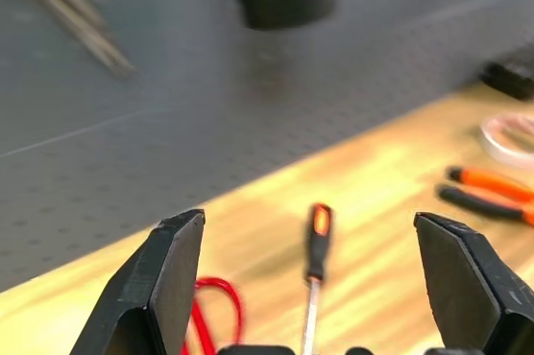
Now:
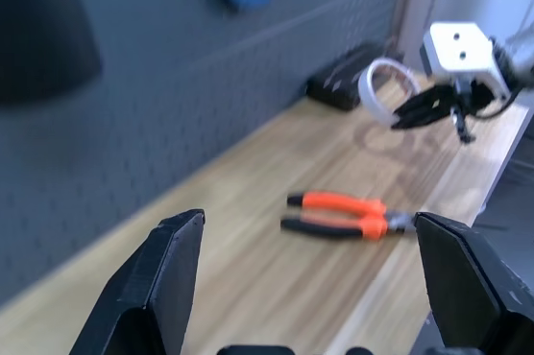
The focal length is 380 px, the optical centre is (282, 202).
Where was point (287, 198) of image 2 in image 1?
[446, 170]
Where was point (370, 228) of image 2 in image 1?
[533, 214]
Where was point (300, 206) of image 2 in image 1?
[457, 180]
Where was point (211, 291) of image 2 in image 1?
[362, 234]
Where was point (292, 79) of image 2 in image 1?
[471, 60]
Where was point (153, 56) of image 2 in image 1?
[353, 17]
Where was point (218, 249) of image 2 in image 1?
[372, 202]
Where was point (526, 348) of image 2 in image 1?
on the gripper
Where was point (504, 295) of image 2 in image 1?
on the gripper
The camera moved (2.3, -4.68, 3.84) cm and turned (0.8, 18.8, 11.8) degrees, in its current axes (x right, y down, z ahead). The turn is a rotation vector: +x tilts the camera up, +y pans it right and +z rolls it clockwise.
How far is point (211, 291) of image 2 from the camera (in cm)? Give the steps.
In image 1: (362, 234)
Lens distortion: small
Corrected for the turn = (362, 234) rotated by (-0.8, -18.8, -11.8) degrees = (242, 235)
Shift in y = 235 − 291 = -56 px
Pixels from centre = 235 − 202 = 33 px
Depth = (focal length × move down − pixels from centre × move ahead) / shift = (380 × (-4.68) − 33 × 3.84) / (-56) = (-1778.4 − 126.72) / (-56) = -1905.12 / (-56) = 34.0 cm
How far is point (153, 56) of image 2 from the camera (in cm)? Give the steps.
In image 1: (353, 17)
Lens distortion: small
Corrected for the turn = (353, 17) rotated by (-0.8, -18.8, -11.8) degrees = (189, 24)
Shift in x = 189 − 153 = 36 px
Pixels from centre = 189 − 282 = -93 px
Depth = (focal length × move right − pixels from centre × move ahead) / shift = (380 × 2.3 − (-93) × 3.84) / 36 = (874 − (-357.12)) / 36 = 1231.12 / 36 = 34.2 cm
